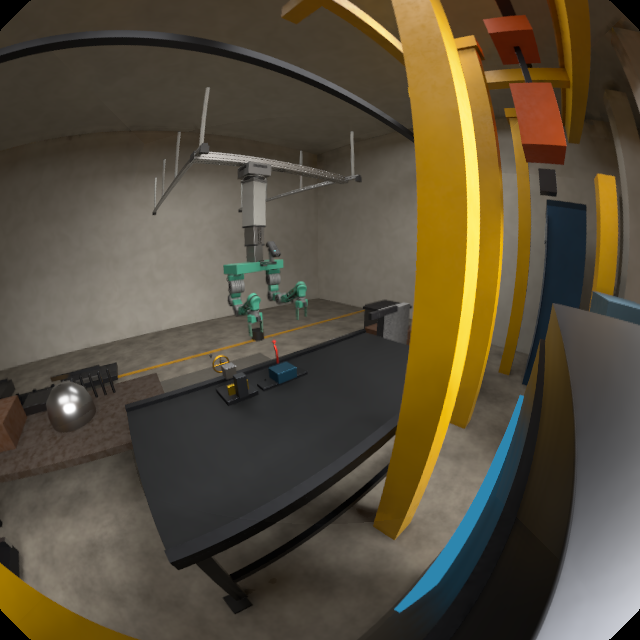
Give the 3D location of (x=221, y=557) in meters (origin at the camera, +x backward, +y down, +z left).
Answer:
(-1.012, 1.420, 0.589)

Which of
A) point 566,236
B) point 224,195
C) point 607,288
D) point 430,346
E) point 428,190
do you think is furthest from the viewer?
point 224,195

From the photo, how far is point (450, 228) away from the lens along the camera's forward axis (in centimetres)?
71.7

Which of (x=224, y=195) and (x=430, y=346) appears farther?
(x=224, y=195)

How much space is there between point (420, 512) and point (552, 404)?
173.4 cm

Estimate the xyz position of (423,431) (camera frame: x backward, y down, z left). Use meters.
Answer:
(-0.932, 0.452, -0.420)

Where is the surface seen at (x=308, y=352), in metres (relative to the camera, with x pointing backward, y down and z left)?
(-2.019, 0.254, 0.090)

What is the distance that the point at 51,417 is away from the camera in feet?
3.410

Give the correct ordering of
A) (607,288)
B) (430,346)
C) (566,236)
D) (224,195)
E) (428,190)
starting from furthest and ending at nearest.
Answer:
1. (224,195)
2. (566,236)
3. (607,288)
4. (430,346)
5. (428,190)

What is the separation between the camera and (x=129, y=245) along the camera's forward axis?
4.259m

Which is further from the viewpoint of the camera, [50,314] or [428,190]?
[50,314]

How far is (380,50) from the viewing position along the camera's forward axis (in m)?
2.117

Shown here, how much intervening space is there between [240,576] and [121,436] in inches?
44.25

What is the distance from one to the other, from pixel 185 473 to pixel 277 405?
24.62 inches

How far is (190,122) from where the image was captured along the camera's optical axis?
12.895 feet

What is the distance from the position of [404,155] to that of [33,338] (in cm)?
914.5

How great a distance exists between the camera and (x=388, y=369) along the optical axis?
1734mm

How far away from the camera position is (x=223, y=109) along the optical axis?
369.3cm

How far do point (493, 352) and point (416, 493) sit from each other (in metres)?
3.813

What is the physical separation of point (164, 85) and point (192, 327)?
4.923 m

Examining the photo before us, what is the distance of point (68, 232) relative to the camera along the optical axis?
10.585ft

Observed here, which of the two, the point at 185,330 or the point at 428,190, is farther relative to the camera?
the point at 185,330

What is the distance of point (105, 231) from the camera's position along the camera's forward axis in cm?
381.2
